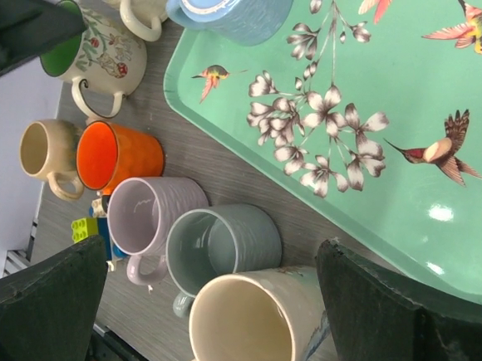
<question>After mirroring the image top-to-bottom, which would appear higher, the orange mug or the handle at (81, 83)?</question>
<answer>The orange mug</answer>
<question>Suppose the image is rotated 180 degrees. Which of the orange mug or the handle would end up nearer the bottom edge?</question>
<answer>The handle</answer>
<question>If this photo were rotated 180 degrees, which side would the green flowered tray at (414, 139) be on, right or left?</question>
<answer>Left</answer>
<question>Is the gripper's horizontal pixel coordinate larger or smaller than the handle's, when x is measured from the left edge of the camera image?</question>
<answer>Larger</answer>
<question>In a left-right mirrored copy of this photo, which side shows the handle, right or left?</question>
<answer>Right</answer>
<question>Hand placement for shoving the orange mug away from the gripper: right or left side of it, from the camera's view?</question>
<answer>Right</answer>
